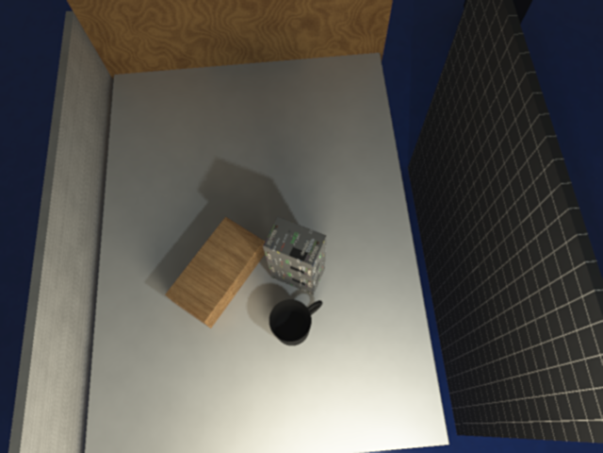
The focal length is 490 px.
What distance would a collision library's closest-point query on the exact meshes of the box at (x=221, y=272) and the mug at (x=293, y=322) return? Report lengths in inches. 4
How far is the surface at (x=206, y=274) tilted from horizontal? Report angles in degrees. 0
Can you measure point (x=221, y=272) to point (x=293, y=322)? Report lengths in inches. 8
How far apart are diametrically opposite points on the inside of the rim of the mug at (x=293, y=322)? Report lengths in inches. 4
